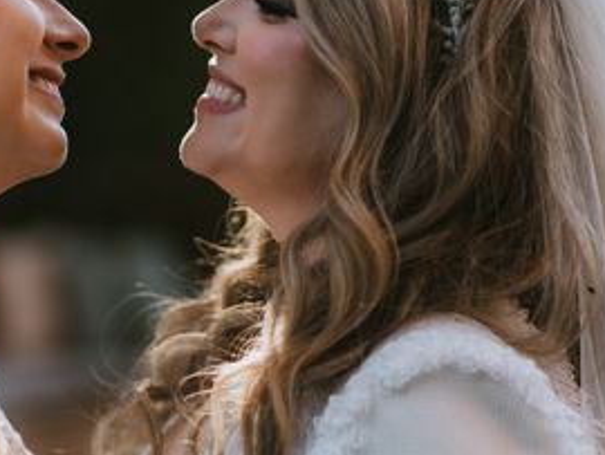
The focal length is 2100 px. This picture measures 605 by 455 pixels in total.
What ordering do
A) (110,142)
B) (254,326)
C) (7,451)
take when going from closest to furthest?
(7,451), (254,326), (110,142)

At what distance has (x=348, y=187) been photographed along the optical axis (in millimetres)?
2962

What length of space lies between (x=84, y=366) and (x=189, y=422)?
6.61 m

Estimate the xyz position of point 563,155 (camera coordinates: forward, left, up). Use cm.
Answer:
(302, -37, 10)

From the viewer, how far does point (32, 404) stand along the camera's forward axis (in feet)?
29.2

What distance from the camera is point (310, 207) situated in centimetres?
319

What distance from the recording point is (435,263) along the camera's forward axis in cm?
295

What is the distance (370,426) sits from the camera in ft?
9.02

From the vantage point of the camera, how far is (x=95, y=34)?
1223 cm

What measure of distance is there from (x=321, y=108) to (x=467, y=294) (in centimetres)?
37

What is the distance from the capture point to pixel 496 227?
297 cm

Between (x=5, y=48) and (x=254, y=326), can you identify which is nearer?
(x=5, y=48)

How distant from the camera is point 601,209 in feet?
10.2

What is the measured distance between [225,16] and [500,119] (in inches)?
17.9

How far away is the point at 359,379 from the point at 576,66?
625mm

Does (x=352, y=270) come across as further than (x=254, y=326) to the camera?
No

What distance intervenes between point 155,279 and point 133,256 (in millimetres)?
351

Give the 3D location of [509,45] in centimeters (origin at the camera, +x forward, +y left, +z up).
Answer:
(303, -30, 26)

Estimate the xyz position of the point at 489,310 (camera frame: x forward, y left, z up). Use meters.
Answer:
(2.91, -0.26, -0.11)

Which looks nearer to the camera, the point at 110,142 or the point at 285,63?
the point at 285,63

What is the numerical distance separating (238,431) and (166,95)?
9464 millimetres

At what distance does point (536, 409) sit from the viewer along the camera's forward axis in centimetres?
274

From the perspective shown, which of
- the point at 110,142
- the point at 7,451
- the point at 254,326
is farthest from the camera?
the point at 110,142
